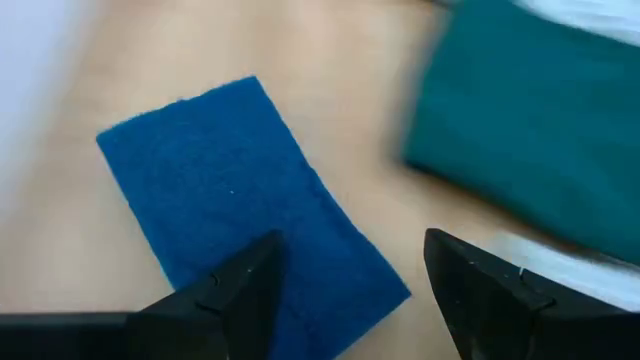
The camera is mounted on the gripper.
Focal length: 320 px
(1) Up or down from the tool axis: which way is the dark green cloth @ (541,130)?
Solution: Up.
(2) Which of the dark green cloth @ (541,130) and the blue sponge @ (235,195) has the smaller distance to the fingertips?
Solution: The blue sponge.
